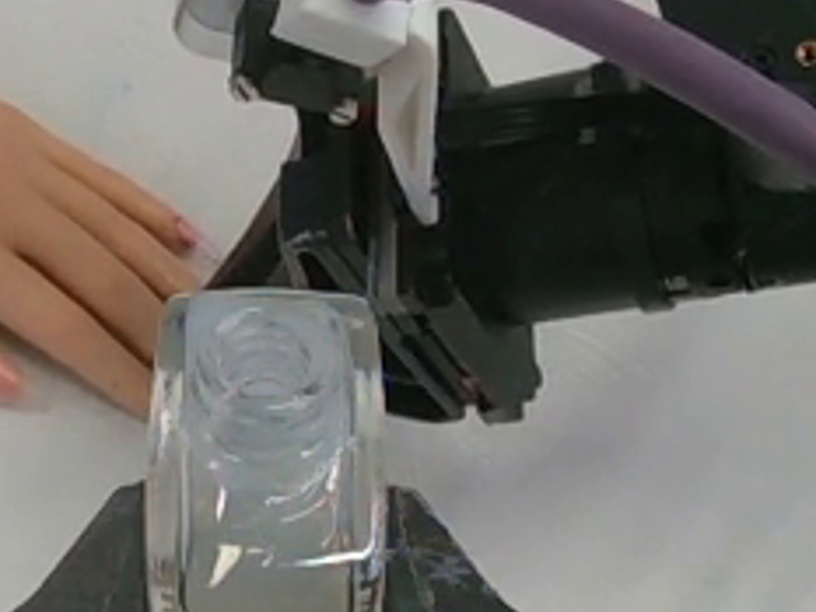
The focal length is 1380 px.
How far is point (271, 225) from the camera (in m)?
0.358
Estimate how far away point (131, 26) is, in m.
0.487
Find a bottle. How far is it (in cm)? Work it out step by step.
Position in the image: (267, 498)
Opposite edges: (148, 507), (383, 507)
Span in the image = 383 - 148 = 235 px
True span ~ 2.1 cm
Depth = focal length * true span / span in the image = 1380 * 2.1 / 235 = 12.3 cm
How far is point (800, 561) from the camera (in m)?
0.431
